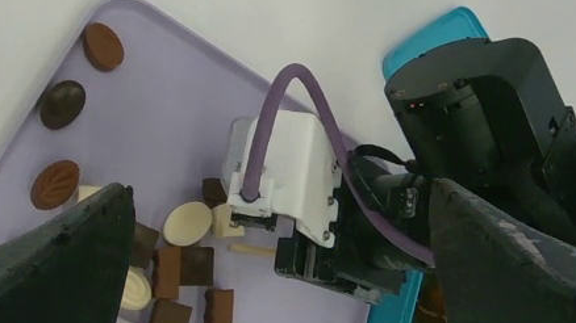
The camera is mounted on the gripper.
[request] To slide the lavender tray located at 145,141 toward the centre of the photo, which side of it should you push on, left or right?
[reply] Left
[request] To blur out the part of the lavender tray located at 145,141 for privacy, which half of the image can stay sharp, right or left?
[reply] Right
